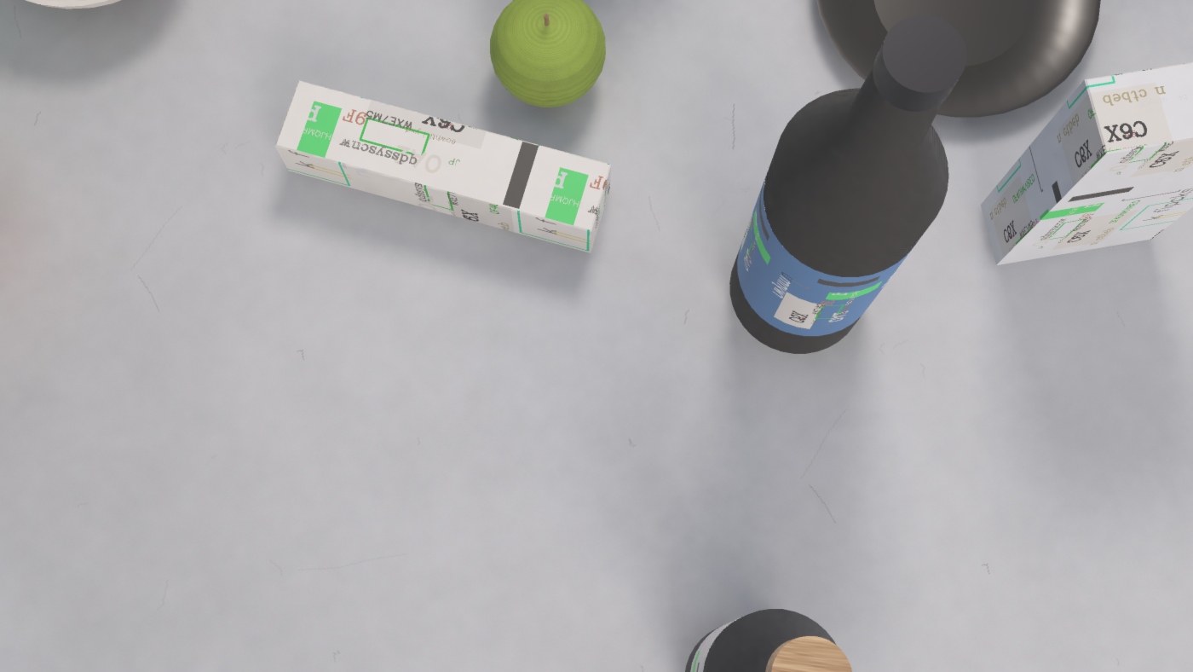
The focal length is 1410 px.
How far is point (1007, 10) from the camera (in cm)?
82.9
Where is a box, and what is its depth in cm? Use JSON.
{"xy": [1100, 169], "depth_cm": 65.0}
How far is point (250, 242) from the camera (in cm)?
79.3
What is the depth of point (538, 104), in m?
0.787
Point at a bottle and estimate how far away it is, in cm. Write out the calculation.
Location: (849, 194)
Edge pixels: (783, 129), (923, 234)
Span in the image = √((923 - 783)² + (234 - 129)²) = 175 px
Actual span ≈ 7.4 cm
Depth = focal length × actual span / span in the image = 1410 × 7.4 / 175 = 59.6 cm
